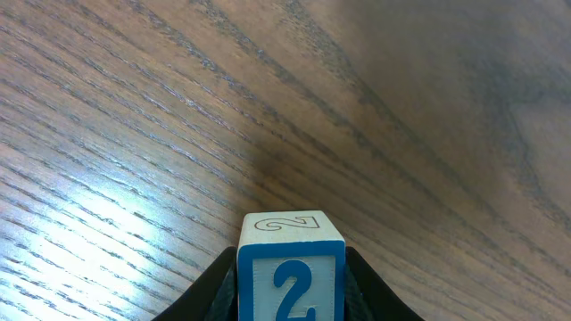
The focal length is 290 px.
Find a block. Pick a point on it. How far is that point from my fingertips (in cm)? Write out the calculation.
Where the fingertips would meet: at (284, 263), depth: about 9.5 cm
Block: at (292, 242), depth: about 8.1 cm
Forward = object depth - fingertip depth = 8.1 - 9.5 = -1.4 cm
Right of the fingertips: about 0.2 cm
Down from the fingertips: about -1.1 cm
Total distance = sqrt(forward^2 + right^2 + down^2) = sqrt((-1.4)^2 + 0.2^2 + (-1.1)^2) = 1.8 cm
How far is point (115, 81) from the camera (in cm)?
9.8
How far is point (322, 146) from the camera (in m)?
0.111
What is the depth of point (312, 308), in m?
0.083
